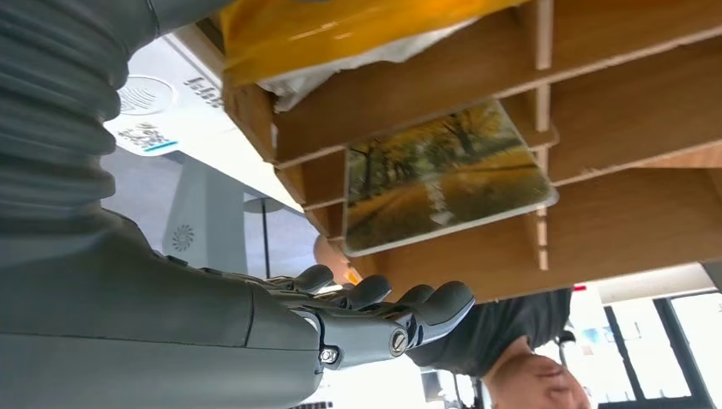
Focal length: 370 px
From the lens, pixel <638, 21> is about 108mm away.
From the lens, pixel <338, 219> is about 177mm away.
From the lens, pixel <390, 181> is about 110mm away.
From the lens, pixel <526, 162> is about 97mm away.
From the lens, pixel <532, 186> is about 92mm away.
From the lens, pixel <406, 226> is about 97mm away.
